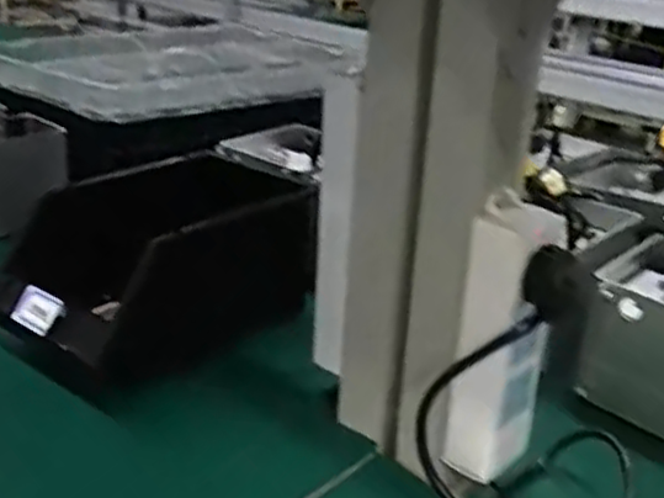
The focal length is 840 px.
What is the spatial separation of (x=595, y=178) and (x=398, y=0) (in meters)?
0.473

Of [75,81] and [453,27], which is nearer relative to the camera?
[453,27]

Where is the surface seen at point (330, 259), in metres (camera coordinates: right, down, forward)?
(-0.001, 0.007, 0.577)

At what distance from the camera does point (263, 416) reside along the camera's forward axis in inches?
23.56

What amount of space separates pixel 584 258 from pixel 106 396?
0.376m

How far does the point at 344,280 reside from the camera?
578 mm

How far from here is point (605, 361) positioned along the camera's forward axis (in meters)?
0.632

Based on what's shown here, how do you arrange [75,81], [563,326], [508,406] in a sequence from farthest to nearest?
[75,81] → [563,326] → [508,406]

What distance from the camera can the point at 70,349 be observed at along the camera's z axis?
0.604m

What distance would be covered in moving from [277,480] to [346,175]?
204mm

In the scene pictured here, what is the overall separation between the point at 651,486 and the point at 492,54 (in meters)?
0.317

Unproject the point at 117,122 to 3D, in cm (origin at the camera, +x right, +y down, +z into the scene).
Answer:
(-22.8, -13.4, 88.9)

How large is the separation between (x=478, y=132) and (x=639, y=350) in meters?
0.250

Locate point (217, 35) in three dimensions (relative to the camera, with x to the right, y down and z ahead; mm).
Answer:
(-174, -326, 1274)

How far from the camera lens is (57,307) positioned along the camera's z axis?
2.069ft

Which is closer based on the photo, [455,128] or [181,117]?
[455,128]

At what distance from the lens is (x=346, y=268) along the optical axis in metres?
0.574

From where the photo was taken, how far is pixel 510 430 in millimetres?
516

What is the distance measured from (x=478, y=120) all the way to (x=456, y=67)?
32 mm

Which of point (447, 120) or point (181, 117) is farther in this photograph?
point (181, 117)

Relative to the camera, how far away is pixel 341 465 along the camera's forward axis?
0.568 meters

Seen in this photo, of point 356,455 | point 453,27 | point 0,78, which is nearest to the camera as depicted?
point 453,27

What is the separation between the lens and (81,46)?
1.139m
